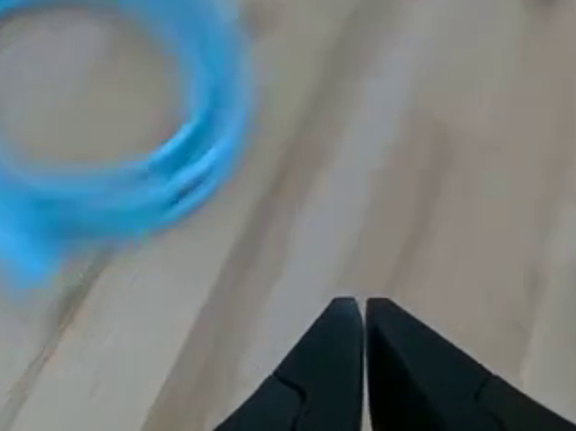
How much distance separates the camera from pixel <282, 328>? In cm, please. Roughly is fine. 25 centimeters
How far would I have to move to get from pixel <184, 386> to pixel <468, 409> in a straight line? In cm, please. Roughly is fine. 18 centimeters
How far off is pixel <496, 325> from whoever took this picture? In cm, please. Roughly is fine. 28 centimeters
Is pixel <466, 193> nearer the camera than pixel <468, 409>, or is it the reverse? pixel <468, 409>
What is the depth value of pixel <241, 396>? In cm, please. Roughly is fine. 24 centimeters
